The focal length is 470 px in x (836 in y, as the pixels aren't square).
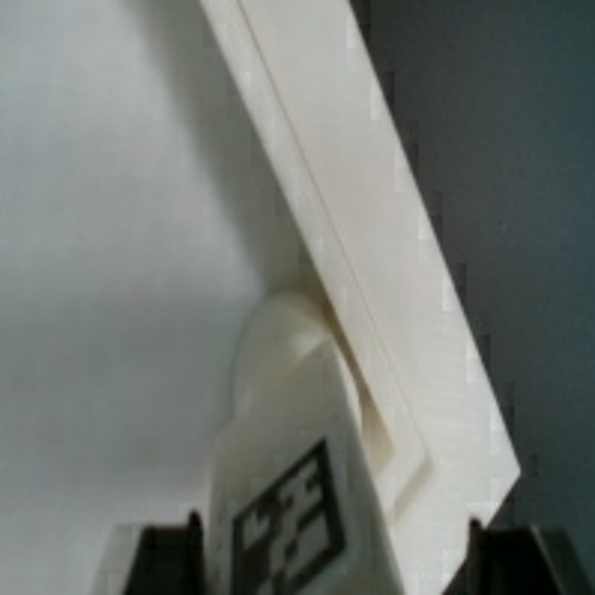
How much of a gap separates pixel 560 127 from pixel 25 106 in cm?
16.1

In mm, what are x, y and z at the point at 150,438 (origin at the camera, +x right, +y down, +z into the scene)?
(-44, 24, 143)

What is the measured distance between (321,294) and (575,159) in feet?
0.30

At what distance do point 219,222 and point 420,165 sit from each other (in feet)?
0.21

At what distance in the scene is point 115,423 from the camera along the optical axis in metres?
0.14

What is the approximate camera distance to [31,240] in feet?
0.43

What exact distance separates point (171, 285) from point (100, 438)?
3.3 cm

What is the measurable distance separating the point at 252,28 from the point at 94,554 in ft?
0.33

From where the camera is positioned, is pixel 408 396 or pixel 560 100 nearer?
pixel 408 396

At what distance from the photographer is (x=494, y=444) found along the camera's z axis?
133 mm

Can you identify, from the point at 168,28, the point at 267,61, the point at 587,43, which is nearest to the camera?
the point at 267,61

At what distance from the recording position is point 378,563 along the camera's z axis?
0.258ft

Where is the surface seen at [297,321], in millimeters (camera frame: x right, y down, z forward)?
(0, 4, 131)

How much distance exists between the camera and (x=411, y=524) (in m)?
0.13

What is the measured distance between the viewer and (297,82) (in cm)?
11.0

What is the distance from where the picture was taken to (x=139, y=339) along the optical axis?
0.14 m

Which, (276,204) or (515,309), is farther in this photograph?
(515,309)

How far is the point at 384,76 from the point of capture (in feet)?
0.47

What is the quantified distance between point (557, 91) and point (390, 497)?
94 millimetres

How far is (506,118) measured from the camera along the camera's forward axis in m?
0.15

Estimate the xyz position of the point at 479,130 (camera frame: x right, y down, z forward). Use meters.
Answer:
(0.058, -0.030, 0.150)

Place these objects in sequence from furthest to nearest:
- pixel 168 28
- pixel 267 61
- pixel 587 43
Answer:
pixel 587 43 → pixel 168 28 → pixel 267 61

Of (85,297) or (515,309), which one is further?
(515,309)
